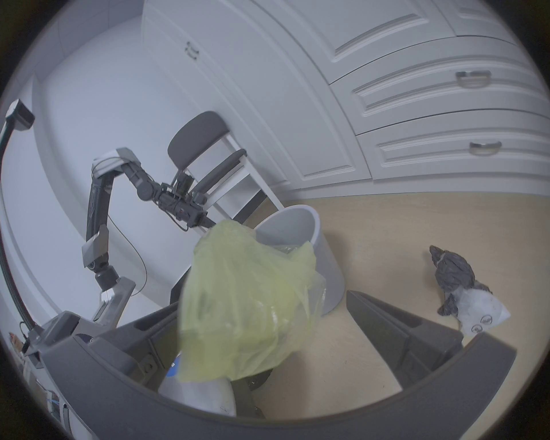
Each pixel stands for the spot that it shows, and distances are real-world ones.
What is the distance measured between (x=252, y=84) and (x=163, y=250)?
1.18 m

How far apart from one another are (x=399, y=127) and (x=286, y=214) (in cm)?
41.7

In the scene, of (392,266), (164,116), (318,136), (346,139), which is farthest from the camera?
(164,116)

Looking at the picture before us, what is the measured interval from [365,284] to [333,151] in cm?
47.1

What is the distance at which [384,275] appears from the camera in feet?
1.04

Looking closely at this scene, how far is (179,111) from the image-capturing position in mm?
875

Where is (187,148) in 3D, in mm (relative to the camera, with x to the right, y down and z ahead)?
(-511, -423, 738)

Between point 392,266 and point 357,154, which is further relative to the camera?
point 357,154

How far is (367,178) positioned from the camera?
1.659 feet

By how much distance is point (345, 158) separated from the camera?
50.8cm

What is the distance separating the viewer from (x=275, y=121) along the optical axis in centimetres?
56.6

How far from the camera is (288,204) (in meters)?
0.97

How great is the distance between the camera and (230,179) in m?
0.54

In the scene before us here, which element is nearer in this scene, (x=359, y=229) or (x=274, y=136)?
(x=359, y=229)

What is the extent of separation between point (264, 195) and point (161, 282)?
1156mm

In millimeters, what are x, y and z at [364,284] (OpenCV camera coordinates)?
(239, 169, 339)

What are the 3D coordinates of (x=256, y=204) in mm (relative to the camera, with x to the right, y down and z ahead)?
(-160, -147, 1336)

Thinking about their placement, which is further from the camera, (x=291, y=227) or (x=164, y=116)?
(x=164, y=116)

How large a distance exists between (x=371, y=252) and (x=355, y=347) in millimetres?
265

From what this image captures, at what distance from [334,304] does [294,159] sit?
616 millimetres

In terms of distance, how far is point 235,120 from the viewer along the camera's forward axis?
69.2 centimetres

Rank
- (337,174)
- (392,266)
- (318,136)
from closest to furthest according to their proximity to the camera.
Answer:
(392,266) → (318,136) → (337,174)

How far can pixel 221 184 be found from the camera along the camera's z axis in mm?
543
